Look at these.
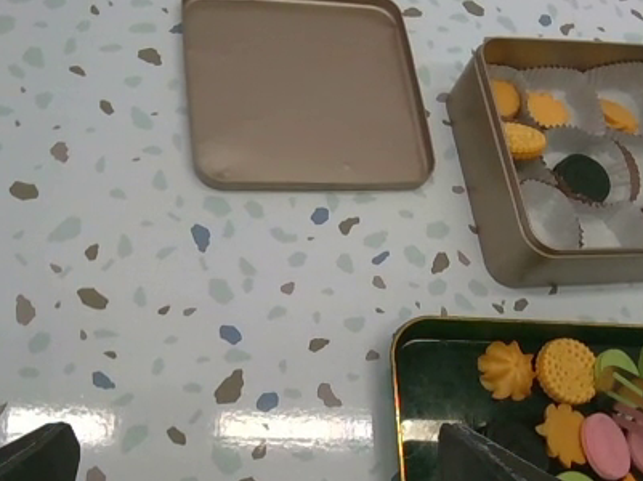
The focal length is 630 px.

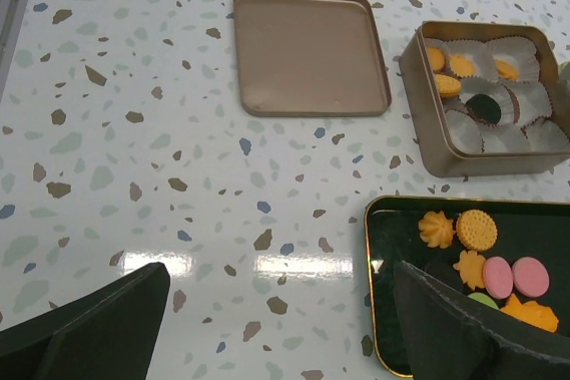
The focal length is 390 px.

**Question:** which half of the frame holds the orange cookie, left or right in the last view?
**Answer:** Right.

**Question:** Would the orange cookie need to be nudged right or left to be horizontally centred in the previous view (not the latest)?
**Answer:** Left.

